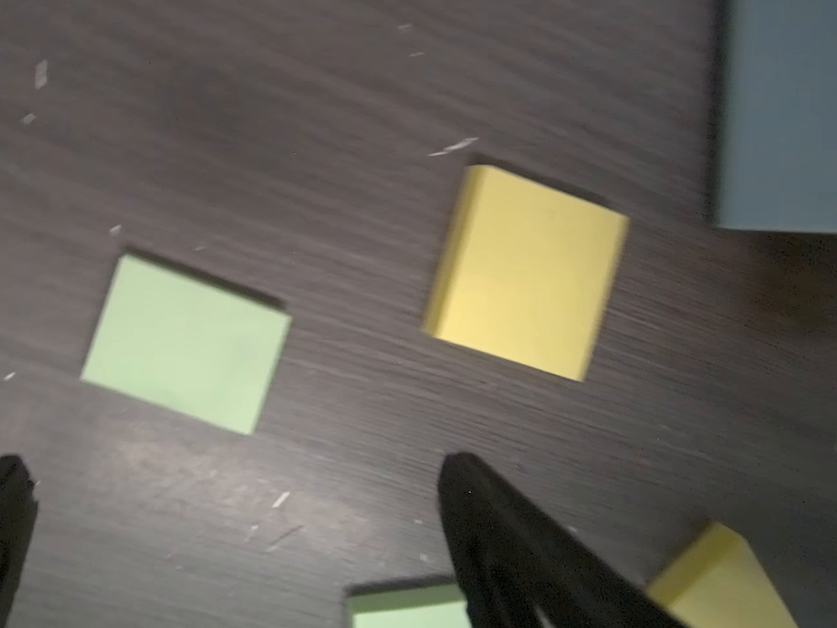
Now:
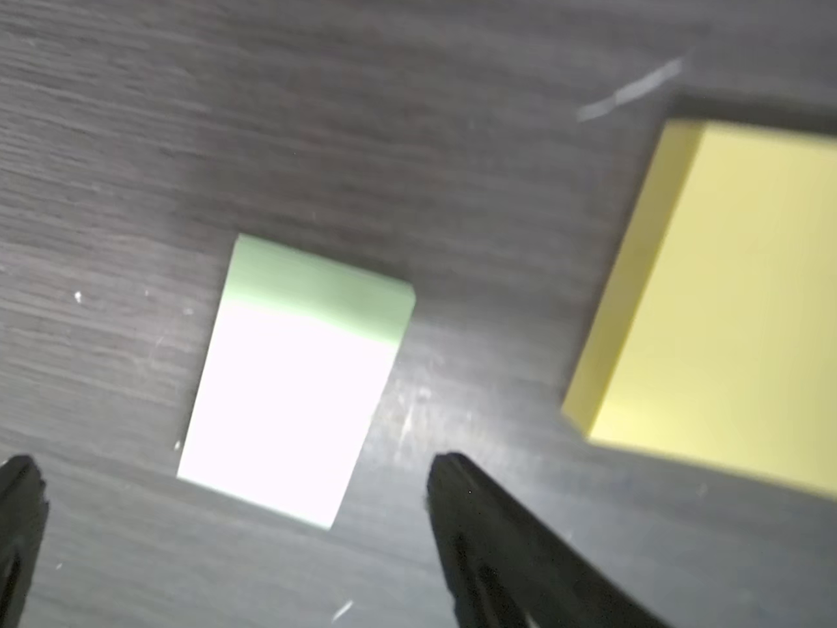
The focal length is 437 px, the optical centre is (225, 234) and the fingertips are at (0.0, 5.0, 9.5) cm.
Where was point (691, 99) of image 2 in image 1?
[482, 155]
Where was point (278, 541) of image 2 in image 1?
[200, 435]
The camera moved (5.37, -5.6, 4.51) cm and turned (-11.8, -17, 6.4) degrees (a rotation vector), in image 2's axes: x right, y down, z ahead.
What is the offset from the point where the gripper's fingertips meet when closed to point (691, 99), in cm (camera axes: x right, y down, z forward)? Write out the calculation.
Match in image 1: (482, 155)
Lens distortion: small
With the camera's turn undone = (482, 155) rotated by (11.8, 17, -6.4) degrees = (714, -31)
Disparity in y = -31 - 99 = -130 px
Pixels from centre = -31 - 234 = -265 px
Depth = (focal length * move down - pixels from centre * move ahead) / disparity = (437 * (-5.6) - (-265) * 4.51) / (-130) = (-2447.2 - (-1195.15)) / (-130) = -1252.05 / (-130) = 9.6 cm
Right of the camera: about 10.3 cm
Down from the camera: about -2.8 cm
Offset = (right, down, depth) - fingertips = (10.3, -2.8, 9.6) - (0.0, 5.0, 9.5) = (10.3, -7.8, 0.1) cm
Between the fingers? no
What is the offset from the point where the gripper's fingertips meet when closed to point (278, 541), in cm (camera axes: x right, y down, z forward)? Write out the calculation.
Match in image 1: (200, 435)
Lens distortion: small
With the camera's turn undone = (200, 435) rotated by (11.8, 17, -6.4) degrees = (346, 333)
Disparity in y = 333 - 541 = -208 px
Pixels from centre = 333 - 234 = 99 px
Depth = (focal length * move down - pixels from centre * move ahead) / disparity = (437 * (-5.6) - 99 * 4.51) / (-208) = (-2447.2 - 446.49) / (-208) = -2893.69 / (-208) = 13.9 cm
Right of the camera: about 1.7 cm
Down from the camera: about 9.2 cm
Offset = (right, down, depth) - fingertips = (1.7, 9.2, 13.9) - (0.0, 5.0, 9.5) = (1.7, 4.2, 4.4) cm
Between the fingers? no
